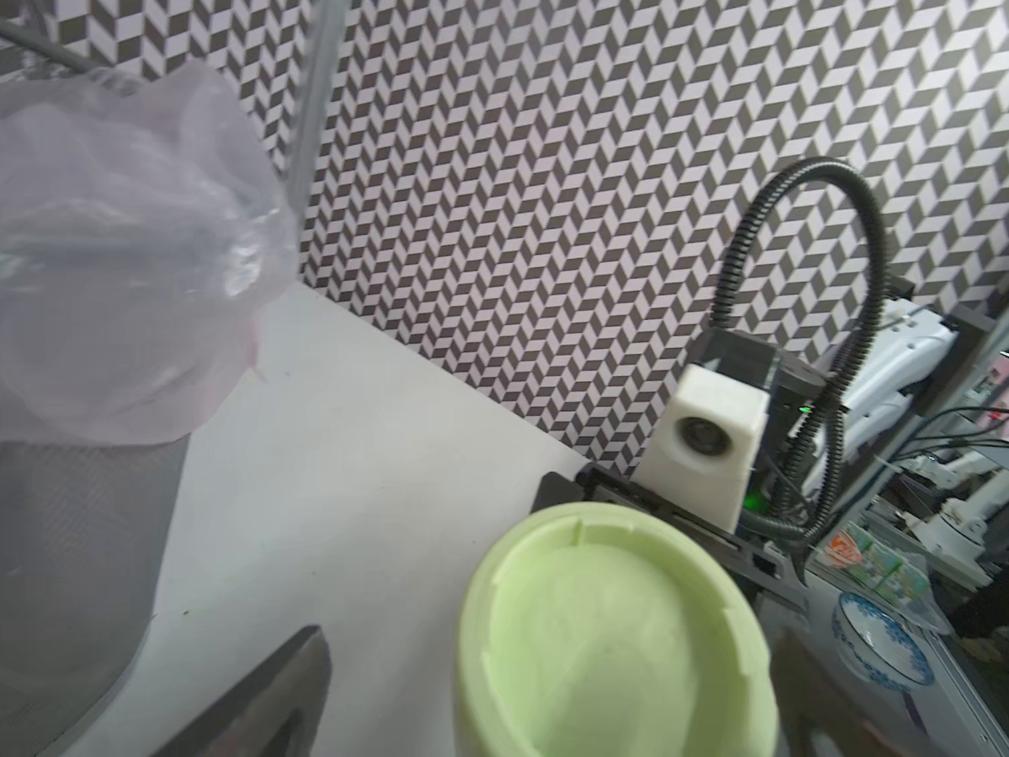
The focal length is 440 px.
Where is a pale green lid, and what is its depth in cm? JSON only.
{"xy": [613, 655], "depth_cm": 10.6}
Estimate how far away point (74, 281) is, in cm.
10.1
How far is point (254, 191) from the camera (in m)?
0.139
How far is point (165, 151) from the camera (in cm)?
11.9
